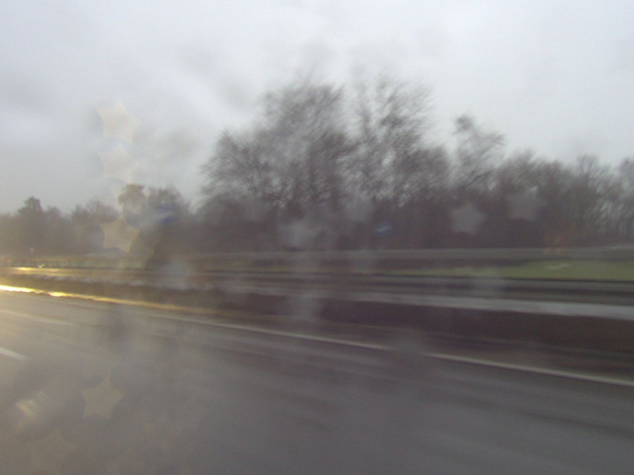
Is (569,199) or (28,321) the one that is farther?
(28,321)

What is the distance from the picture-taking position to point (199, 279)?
1324cm

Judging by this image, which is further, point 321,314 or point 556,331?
point 321,314

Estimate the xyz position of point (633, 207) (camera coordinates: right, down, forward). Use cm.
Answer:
(461, -43, 660)

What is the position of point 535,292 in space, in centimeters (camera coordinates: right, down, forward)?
(349, 86, 728)

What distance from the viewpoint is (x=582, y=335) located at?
247 inches

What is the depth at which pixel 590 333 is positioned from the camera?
6.24 m

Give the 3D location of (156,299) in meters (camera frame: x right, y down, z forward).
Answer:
(-4.73, 1.79, 13.80)

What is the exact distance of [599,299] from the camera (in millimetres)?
6679

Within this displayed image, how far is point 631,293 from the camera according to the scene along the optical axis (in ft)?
21.3

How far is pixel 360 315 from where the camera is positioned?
892cm

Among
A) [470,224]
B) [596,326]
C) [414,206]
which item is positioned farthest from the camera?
[414,206]

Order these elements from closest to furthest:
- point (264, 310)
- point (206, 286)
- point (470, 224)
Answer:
point (470, 224) → point (264, 310) → point (206, 286)

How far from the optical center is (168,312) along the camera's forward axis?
12266 millimetres

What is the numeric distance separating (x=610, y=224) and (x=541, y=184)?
1.15 m

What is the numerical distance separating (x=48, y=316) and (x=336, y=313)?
287 inches

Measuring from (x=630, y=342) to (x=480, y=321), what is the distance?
2.20 metres

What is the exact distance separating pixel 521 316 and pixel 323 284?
4167 mm

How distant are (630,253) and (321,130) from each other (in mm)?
6382

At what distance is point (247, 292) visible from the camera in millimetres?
12615

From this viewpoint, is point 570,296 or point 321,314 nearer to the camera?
point 570,296

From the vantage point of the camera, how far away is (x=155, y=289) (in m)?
15.2

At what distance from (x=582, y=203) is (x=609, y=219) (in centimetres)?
44
